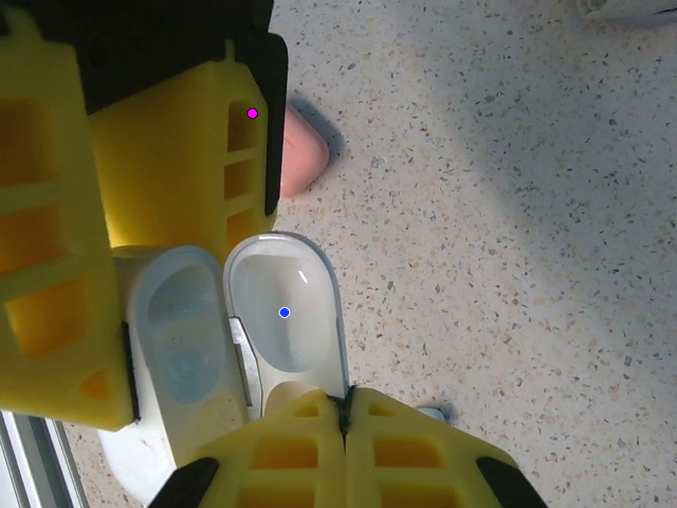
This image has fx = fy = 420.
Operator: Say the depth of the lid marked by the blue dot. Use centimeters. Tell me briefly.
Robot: Looks like 8.1 centimetres.
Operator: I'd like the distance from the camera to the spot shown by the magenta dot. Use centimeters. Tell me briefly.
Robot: I'd say 8.4 centimetres.
